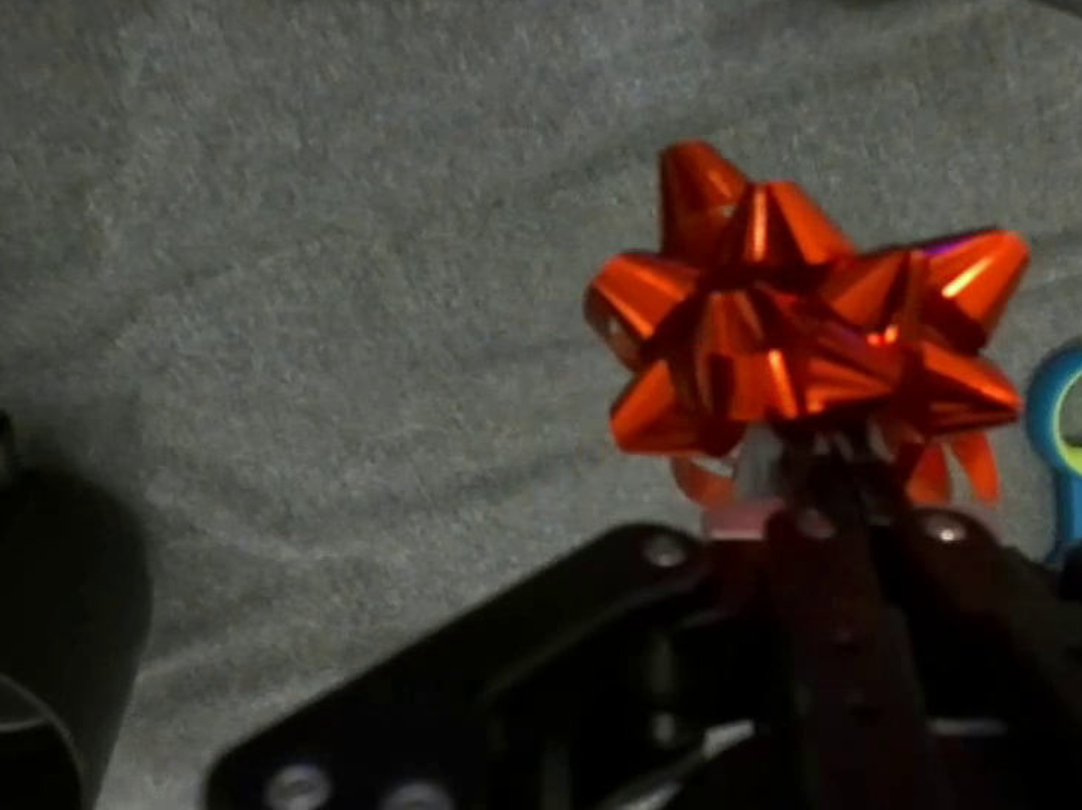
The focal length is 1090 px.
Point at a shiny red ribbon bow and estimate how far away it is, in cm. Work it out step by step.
Pixel: (769, 327)
Opposite edges: (589, 291), (1016, 414)
Size in pixels = sqrt((1016 - 589)^2 + (414 - 291)^2) = 444 px
Physical size: about 6.3 cm
Distance from the camera = focal length * physical size / size in pixels = 1090 * 6.3 / 444 = 15.5 cm
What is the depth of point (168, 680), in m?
0.356
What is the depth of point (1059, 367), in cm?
38.5
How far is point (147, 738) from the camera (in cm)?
36.2
